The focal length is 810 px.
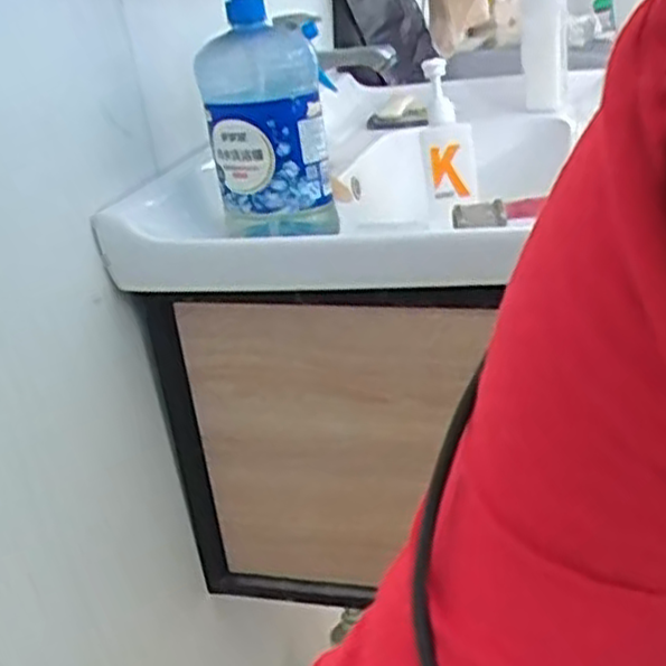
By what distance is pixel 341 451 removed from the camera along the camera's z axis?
842mm

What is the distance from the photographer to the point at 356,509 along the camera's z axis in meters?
0.866

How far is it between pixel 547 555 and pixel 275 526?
28.28 inches

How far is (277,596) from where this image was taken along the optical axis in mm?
935

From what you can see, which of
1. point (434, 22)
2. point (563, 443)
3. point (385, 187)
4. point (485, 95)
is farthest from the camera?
point (434, 22)

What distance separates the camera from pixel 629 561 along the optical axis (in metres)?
0.206

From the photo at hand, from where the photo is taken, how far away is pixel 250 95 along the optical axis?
81.8 centimetres

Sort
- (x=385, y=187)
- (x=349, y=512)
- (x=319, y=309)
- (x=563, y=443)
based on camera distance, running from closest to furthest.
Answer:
1. (x=563, y=443)
2. (x=319, y=309)
3. (x=349, y=512)
4. (x=385, y=187)

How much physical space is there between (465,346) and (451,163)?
306 mm

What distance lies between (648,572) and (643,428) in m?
0.046

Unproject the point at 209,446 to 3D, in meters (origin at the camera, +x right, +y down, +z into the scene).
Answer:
(-0.133, 0.123, 0.885)

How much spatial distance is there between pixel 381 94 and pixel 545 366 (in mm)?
1463

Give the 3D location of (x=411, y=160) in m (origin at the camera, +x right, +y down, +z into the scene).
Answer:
(0.123, -0.271, 1.288)

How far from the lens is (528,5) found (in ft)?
4.365

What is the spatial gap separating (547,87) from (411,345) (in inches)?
27.72

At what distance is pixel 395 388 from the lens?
31.49 inches

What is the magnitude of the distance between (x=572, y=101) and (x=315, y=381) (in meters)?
0.740

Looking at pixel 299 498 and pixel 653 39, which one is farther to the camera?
pixel 299 498

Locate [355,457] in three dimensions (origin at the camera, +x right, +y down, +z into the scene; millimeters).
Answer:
(23, 129, 837)

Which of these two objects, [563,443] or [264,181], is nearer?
[563,443]

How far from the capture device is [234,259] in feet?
2.299

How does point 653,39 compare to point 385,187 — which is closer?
point 653,39

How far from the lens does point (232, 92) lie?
0.798 metres
